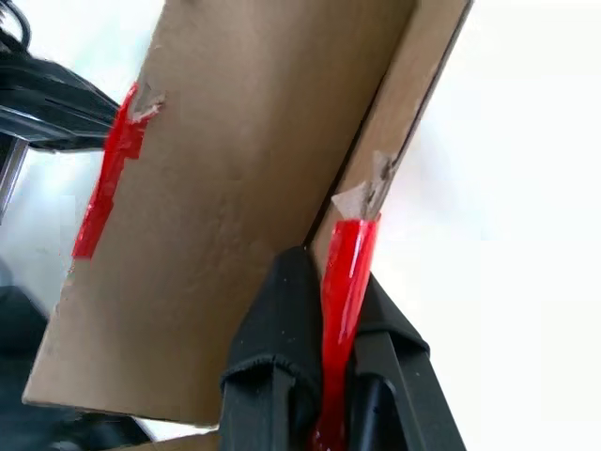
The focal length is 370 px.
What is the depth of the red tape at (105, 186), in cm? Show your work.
Real size ≈ 3.1 cm
Endpoints: (76, 257), (134, 120)
Apparent size = √((134 − 76)² + (257 − 120)²) = 149 px
Depth = focal length × real size / apparent size = 370 × 3.1 / 149 = 7.7 cm
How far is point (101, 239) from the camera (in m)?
0.08
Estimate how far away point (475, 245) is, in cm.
17.0
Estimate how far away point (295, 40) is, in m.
0.10
